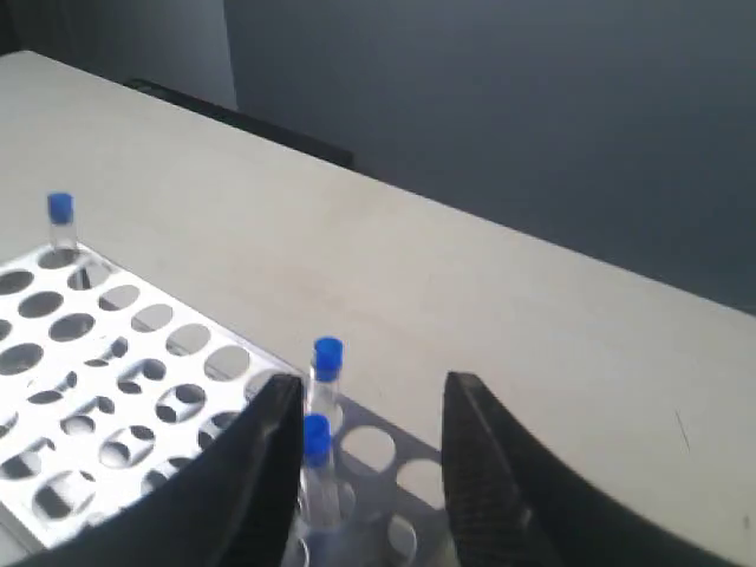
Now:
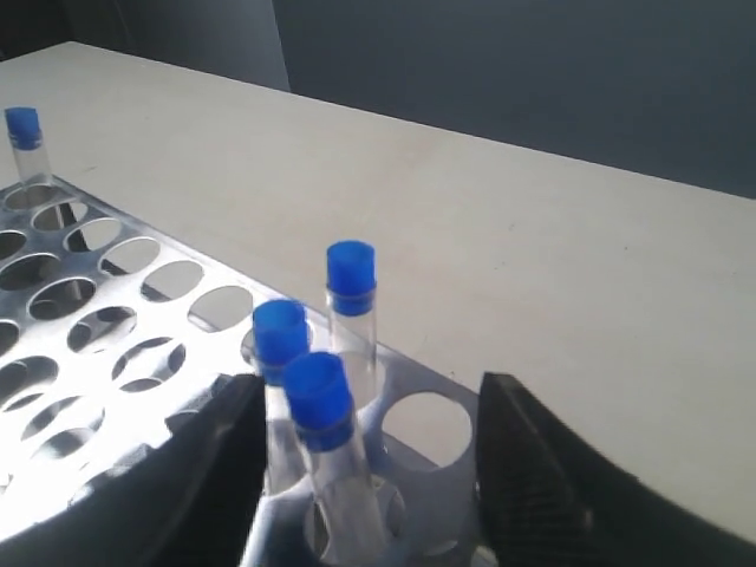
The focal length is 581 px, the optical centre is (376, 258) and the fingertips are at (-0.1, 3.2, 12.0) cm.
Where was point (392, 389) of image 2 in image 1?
[346, 422]
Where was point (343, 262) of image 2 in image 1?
[323, 352]
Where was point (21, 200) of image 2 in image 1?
[52, 261]
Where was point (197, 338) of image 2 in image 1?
[214, 385]
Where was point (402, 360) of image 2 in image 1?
[352, 404]
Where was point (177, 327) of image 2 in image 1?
[198, 376]
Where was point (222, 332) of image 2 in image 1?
[232, 381]
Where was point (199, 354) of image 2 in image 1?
[216, 397]
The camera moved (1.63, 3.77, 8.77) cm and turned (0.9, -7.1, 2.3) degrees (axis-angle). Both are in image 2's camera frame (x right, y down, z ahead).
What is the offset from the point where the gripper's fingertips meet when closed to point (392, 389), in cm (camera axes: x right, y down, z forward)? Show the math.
Match in image 1: (346, 422)
Lens distortion: small
Corrected for the turn = (346, 422) rotated by (-0.9, 7.1, -2.3) degrees = (425, 432)
Shift in y = 432 − 389 = 43 px
Pixels from centre = 432 − 258 = 174 px
Depth = (focal length × move down − pixels from centre × move ahead) ÷ shift = (581 × 3.77 − 174 × 8.77) ÷ 43 = (2190.37 − 1525.98) ÷ 43 = 664.39 ÷ 43 = 15.5 cm
Right of the camera = (x − centre x) × depth ÷ focal length = (392 − 376) × 15.5 ÷ 581 = 0.4 cm
Down from the camera = (y − centre y) × depth ÷ focal length = (389 − 258) × 15.5 ÷ 581 = 3.5 cm
Offset = (right, down, depth) − fingertips = (0.4, 3.5, 15.5) − (-0.1, 3.2, 12.0) = (0.5, 0.3, 3.5) cm
Would closing now pinch that exact spot? no
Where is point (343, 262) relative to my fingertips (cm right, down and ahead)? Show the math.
Match in image 1: (323, 352)
Lens distortion: small
Corrected for the turn = (323, 352) rotated by (-0.9, 7.1, -2.3) degrees = (399, 362)
Shift in y = 362 − 262 = 100 px
Pixels from centre = 362 − 258 = 104 px
Depth = (focal length × move down − pixels from centre × move ahead) ÷ shift = (581 × 3.77 − 104 × 8.77) ÷ 100 = (2190.37 − 912.08) ÷ 100 = 1278.29 ÷ 100 = 12.8 cm
Right of the camera = (x − centre x) × depth ÷ focal length = (343 − 376) × 12.8 ÷ 581 = -0.7 cm
Down from the camera = (y − centre y) × depth ÷ focal length = (262 − 258) × 12.8 ÷ 581 = 0.1 cm
Offset = (right, down, depth) − fingertips = (-0.7, 0.1, 12.8) − (-0.1, 3.2, 12.0) = (-0.6, -3.1, 0.8) cm
Would closing now pinch that exact spot? no
